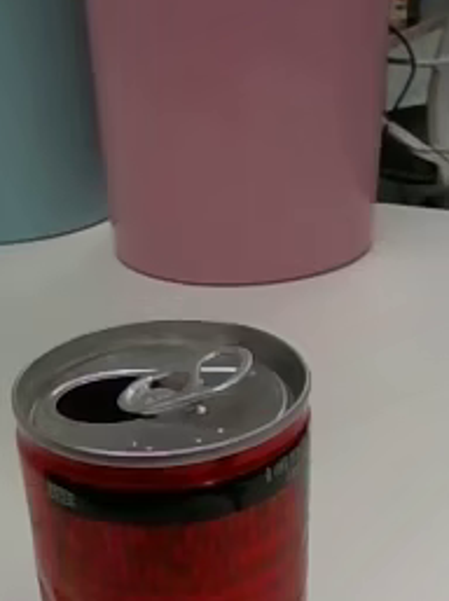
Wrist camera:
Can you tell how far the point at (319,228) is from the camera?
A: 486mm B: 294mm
A

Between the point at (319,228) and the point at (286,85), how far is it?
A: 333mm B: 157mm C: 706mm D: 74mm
D

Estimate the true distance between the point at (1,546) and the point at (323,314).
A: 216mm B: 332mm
A

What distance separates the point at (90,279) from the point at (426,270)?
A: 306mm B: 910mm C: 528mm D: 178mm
D

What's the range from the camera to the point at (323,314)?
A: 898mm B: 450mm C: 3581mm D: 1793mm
B

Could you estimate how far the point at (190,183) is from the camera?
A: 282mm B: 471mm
B

